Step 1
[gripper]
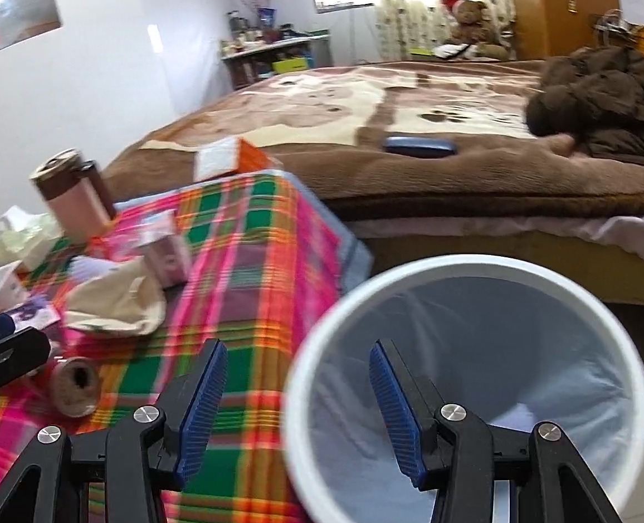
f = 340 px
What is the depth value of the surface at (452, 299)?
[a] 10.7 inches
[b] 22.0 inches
[a]
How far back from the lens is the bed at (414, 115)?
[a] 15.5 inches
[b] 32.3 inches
[b]
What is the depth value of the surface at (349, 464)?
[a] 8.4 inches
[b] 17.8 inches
[a]
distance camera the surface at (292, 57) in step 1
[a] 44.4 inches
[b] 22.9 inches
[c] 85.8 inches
[c]
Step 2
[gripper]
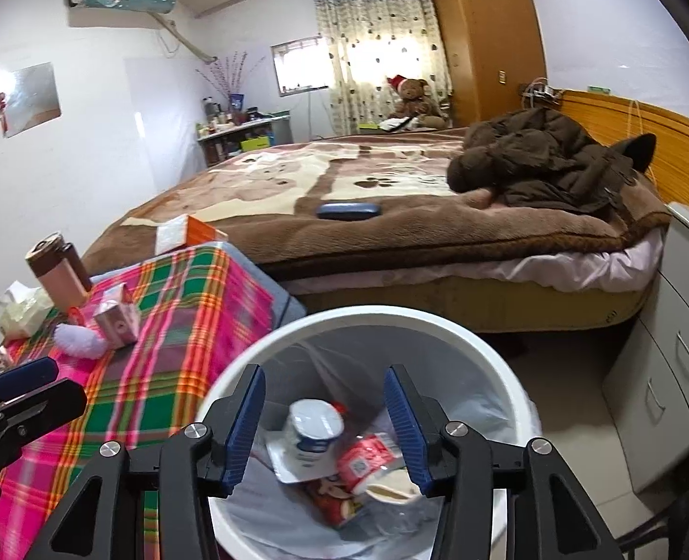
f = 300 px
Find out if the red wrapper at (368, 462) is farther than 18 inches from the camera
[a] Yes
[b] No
[b]
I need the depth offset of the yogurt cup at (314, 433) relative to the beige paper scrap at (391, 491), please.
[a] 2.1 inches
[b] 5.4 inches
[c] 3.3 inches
[a]
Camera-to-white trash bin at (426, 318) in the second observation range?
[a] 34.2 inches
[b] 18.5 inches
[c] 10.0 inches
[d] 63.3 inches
[c]
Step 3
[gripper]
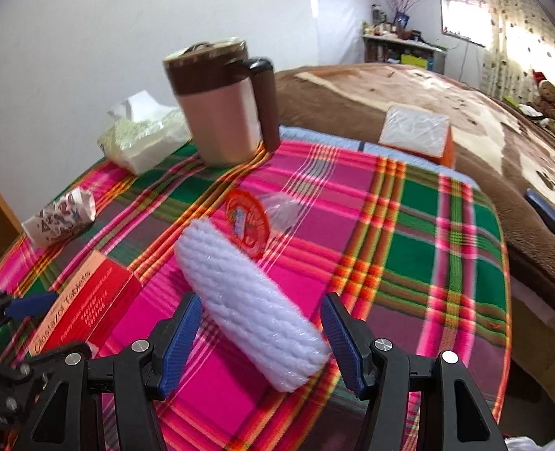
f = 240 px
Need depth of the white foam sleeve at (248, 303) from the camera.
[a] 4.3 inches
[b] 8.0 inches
[a]
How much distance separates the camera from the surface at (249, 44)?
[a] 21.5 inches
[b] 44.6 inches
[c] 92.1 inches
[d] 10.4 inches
[b]
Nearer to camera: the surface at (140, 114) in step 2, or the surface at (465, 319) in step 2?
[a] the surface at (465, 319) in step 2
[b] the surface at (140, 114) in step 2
[a]
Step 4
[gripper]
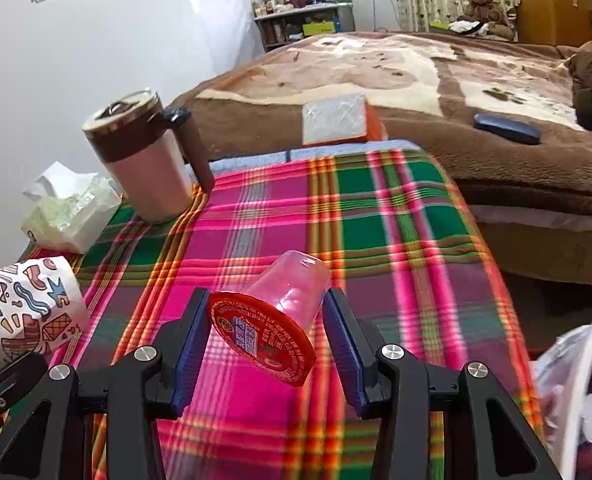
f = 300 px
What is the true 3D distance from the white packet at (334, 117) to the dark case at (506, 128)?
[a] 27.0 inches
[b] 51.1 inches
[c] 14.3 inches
[c]
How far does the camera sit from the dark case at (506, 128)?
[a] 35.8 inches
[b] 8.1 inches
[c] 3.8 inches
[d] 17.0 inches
[d]
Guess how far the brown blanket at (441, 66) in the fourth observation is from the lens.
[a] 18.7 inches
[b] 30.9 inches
[b]
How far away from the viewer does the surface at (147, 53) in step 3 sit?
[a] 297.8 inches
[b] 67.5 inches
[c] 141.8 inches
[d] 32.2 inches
[d]
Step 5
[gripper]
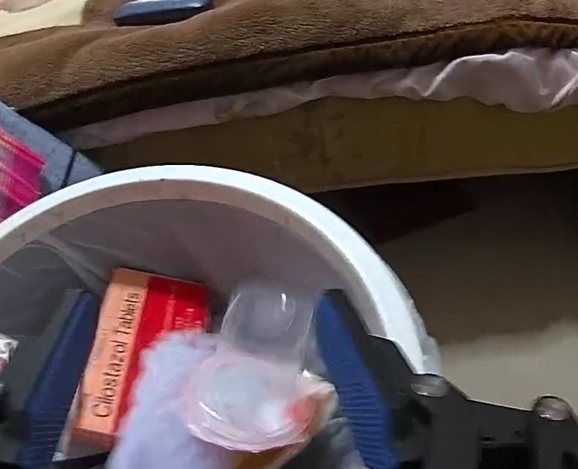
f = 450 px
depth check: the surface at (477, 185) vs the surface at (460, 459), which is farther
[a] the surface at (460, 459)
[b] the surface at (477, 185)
[b]
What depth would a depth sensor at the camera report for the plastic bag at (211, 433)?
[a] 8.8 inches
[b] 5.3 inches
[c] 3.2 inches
[b]
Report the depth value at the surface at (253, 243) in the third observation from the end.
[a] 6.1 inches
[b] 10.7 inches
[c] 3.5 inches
[a]
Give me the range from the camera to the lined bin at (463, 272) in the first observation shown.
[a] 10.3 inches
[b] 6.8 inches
[a]
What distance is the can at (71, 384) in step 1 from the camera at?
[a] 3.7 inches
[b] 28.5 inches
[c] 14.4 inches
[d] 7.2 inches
[d]
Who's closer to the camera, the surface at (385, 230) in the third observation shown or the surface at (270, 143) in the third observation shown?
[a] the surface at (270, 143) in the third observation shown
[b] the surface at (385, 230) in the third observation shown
[b]
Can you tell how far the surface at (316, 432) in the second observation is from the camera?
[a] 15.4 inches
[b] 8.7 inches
[b]
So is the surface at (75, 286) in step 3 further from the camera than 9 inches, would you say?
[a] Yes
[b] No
[b]
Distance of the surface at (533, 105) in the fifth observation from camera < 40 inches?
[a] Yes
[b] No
[a]
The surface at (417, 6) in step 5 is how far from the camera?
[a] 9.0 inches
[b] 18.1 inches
[b]
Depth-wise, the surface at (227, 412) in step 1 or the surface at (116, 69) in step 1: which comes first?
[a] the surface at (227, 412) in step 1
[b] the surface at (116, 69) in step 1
[a]
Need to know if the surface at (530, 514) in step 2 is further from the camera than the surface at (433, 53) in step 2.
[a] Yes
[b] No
[b]
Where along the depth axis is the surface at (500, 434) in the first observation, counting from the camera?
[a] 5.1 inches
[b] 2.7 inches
[b]
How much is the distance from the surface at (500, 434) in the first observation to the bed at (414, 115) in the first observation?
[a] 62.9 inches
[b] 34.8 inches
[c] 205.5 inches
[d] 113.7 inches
[b]
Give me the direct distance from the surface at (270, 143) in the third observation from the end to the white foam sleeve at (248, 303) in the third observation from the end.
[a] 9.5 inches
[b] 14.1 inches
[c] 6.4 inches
[c]
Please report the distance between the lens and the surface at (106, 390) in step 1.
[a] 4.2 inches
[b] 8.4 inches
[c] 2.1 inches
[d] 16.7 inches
[b]
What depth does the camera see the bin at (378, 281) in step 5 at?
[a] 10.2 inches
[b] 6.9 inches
[b]
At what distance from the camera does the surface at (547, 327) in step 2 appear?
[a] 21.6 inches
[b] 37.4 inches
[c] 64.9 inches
[a]
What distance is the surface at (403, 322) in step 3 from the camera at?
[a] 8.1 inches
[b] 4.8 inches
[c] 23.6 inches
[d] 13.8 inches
[b]
